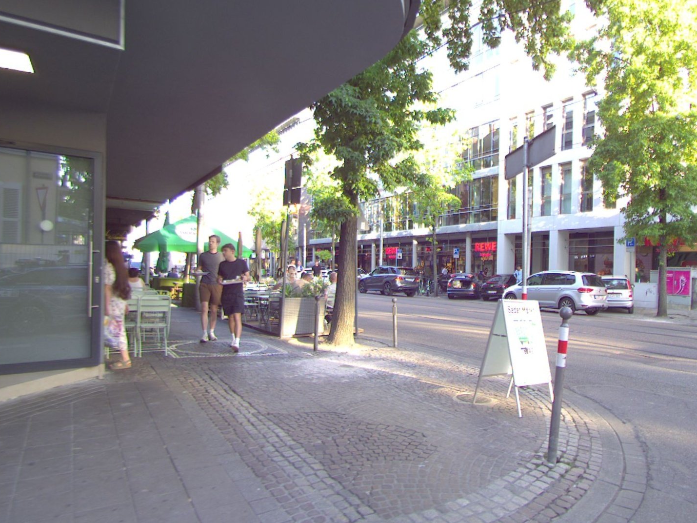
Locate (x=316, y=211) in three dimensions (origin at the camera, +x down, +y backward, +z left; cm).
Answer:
(-90, -923, 58)

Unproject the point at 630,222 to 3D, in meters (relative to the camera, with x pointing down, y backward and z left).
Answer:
(-1.56, -18.86, -11.68)

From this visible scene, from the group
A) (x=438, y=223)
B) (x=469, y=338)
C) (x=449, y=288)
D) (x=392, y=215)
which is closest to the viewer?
(x=469, y=338)

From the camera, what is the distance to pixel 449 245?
33.9m

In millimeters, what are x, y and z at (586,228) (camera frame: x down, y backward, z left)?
(-2003, -28546, -14773)

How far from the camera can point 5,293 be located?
17.9 feet

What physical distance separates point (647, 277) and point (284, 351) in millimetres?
19919

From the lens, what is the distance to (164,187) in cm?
1487

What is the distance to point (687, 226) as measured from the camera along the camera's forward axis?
56.4ft

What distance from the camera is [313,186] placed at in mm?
42607

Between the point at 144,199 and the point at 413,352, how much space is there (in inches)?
521

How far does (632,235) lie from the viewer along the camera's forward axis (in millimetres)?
21960

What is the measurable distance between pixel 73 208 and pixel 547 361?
7.04 metres

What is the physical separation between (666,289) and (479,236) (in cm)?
1723

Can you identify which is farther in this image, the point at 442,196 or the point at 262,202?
the point at 262,202

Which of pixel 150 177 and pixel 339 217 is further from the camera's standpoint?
pixel 150 177

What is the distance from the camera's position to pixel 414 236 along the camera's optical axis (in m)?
39.2

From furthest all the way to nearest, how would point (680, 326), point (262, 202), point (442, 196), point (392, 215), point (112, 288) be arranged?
point (262, 202) > point (392, 215) > point (442, 196) > point (680, 326) > point (112, 288)

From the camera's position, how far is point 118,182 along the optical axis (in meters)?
14.3

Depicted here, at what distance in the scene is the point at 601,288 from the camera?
17457 mm

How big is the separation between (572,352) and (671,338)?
371 centimetres

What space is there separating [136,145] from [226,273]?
332 cm

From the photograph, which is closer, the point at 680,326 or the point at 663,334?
the point at 663,334
